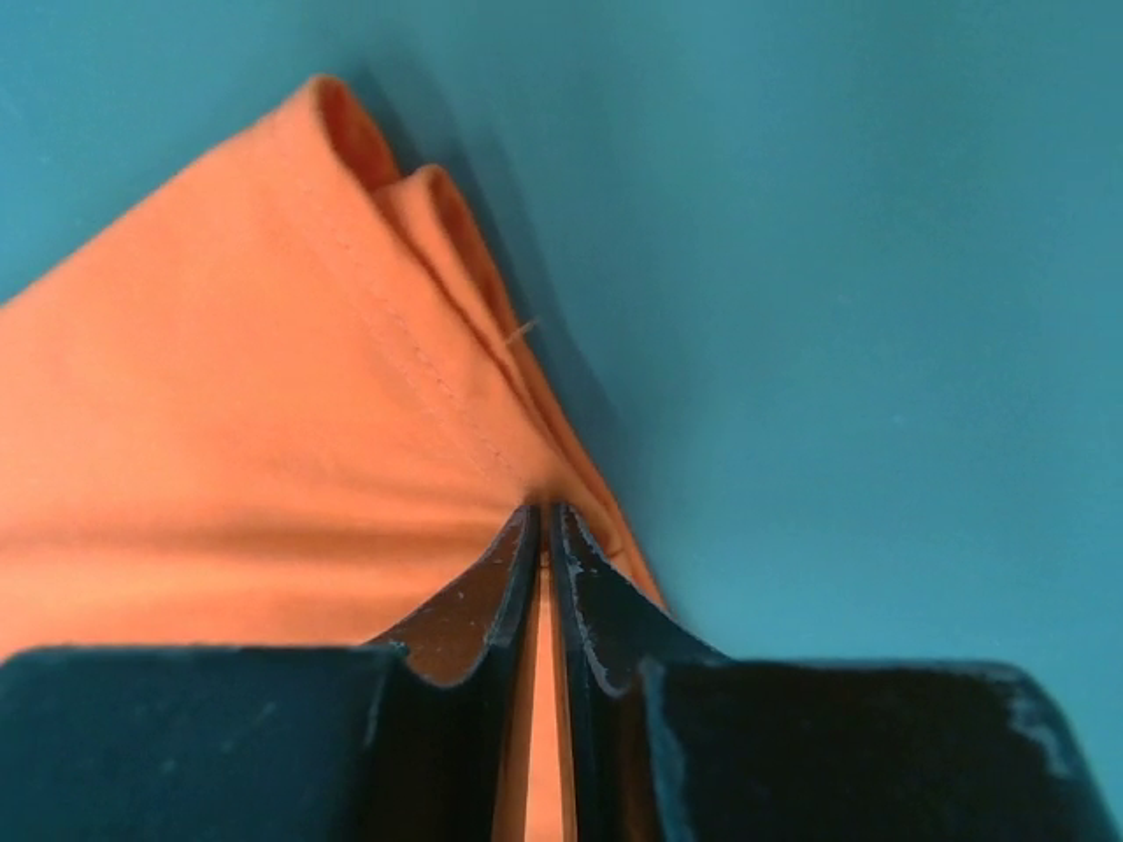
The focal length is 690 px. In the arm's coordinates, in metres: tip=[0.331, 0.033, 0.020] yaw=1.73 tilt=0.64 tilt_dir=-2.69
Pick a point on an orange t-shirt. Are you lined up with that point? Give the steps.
Orange t-shirt: pixel (278, 411)
Where the gripper would land if lowered straight down: (552, 504)
Error right in the picture ≈ -0.060 m
Error up in the picture ≈ 0.021 m
Picture right, in the arm's axes = (cos(yaw), sin(yaw)) = (cos(1.73), sin(1.73)) = (-0.159, 0.987)
Picture up, in the arm's axes = (-sin(yaw), cos(yaw)) = (-0.987, -0.159)
Move = error right * picture right + error up * picture up = -0.060 * (-0.159, 0.987) + 0.021 * (-0.987, -0.159) = (-0.011, -0.063) m
New position = tip + move = (0.331, 0.033) + (-0.011, -0.063) = (0.320, -0.030) m
Length of the move = sqrt((-0.011)^2 + (-0.063)^2) = 0.064 m
Lined up (within 0.02 m)? 0.064 >= 0.02, so no
